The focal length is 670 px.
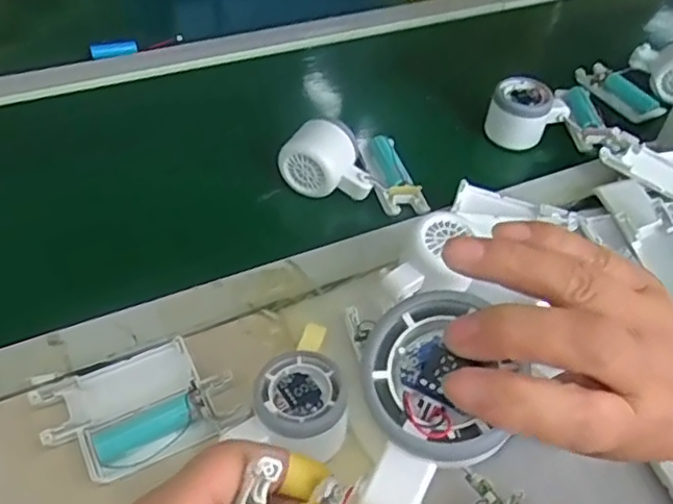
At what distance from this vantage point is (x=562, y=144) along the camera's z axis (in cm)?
70.6

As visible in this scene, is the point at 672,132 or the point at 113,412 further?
the point at 672,132

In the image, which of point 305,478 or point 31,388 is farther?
point 31,388

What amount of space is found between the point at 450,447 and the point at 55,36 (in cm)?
79.6

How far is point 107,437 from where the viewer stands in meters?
0.431

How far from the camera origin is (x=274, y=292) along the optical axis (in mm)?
526

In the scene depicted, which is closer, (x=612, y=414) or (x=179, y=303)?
(x=612, y=414)

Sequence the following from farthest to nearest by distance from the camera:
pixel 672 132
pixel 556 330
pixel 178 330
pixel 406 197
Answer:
pixel 672 132 → pixel 406 197 → pixel 178 330 → pixel 556 330

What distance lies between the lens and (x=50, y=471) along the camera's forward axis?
420 mm

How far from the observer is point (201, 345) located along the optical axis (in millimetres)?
492

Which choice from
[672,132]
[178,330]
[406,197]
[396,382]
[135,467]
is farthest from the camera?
[672,132]

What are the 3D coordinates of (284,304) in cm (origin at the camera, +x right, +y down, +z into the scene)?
(-4.0, 4.1, 51.7)

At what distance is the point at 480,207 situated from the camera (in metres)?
0.583

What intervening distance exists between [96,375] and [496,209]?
34.9 cm

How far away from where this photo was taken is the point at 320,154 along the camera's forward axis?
0.582 meters

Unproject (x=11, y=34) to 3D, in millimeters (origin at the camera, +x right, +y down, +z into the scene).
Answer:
(-392, -262, 809)

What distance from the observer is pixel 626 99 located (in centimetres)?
75.0

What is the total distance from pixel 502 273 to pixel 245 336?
0.971 feet

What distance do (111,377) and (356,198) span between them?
0.265 m

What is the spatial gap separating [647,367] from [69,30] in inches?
31.96

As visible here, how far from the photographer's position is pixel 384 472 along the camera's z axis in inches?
9.34

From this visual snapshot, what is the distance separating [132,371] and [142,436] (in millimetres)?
51

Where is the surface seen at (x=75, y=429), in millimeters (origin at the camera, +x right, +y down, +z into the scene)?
(-169, 115, 434)
